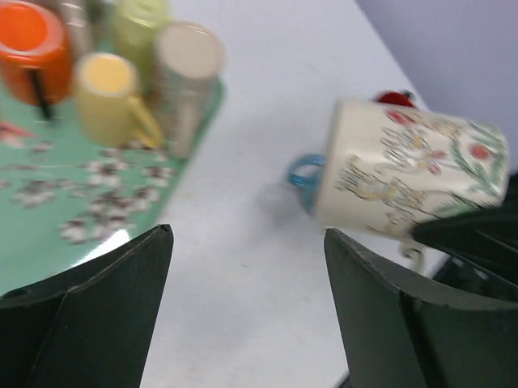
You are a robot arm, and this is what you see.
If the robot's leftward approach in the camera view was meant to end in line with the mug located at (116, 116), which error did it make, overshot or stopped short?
Stopped short.
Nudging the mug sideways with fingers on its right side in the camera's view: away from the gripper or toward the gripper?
Away from the gripper.
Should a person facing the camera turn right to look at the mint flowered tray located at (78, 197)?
Yes.
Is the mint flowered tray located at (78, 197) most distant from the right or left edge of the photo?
Right.
